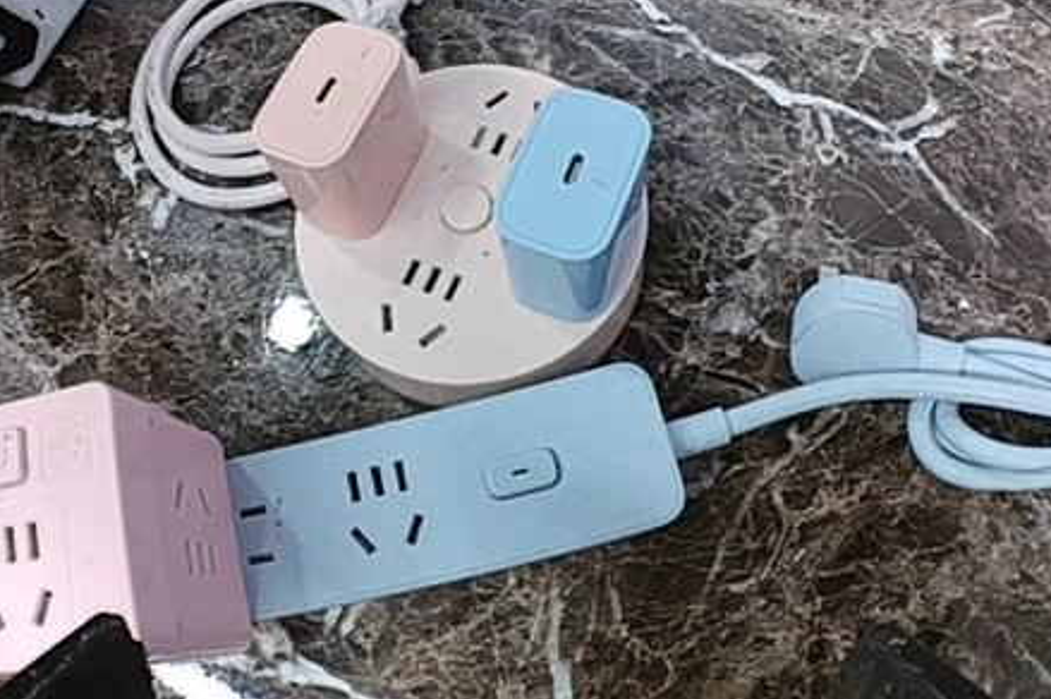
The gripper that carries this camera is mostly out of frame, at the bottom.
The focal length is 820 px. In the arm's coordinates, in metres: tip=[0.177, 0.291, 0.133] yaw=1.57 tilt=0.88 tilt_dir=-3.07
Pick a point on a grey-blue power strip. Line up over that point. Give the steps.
Grey-blue power strip: at (544, 472)
Going straight down, the gripper lands at: (537, 643)
Gap right in the picture ≈ 0.004 m
Gap up in the picture ≈ 0.043 m
Picture right, in the arm's axes = (cos(yaw), sin(yaw)) = (cos(1.57), sin(1.57)) = (0.001, 1.000)
Picture up, in the arm's axes = (-sin(yaw), cos(yaw)) = (-1.000, 0.001)
Move = gap right × picture right + gap up × picture up = 0.004 × (0.001, 1.000) + 0.043 × (-1.000, 0.001) = (-0.043, 0.004) m
Goal = tip + move = (0.177, 0.291) + (-0.043, 0.004) = (0.134, 0.295) m
Length of the move = √((-0.043)² + 0.004²) = 0.043 m
Lined up before the move (within 0.02 m)? 0.043 ≥ 0.02, so no
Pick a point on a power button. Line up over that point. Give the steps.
Power button: at (1, 444)
Going straight down, the gripper lands at: (537, 643)
Gap right in the picture ≈ -0.109 m
Gap up in the picture ≈ 0.035 m
Picture right, in the arm's axes = (cos(yaw), sin(yaw)) = (cos(1.57), sin(1.57)) = (0.001, 1.000)
Picture up, in the arm's axes = (-sin(yaw), cos(yaw)) = (-1.000, 0.001)
Move = gap right × picture right + gap up × picture up = -0.109 × (0.001, 1.000) + 0.035 × (-1.000, 0.001) = (-0.035, -0.109) m
Goal = tip + move = (0.177, 0.291) + (-0.035, -0.109) = (0.142, 0.182) m
Length of the move = √((-0.035)² + (-0.109)²) = 0.114 m
Lined up before the move (within 0.02 m)? 0.114 ≥ 0.02, so no
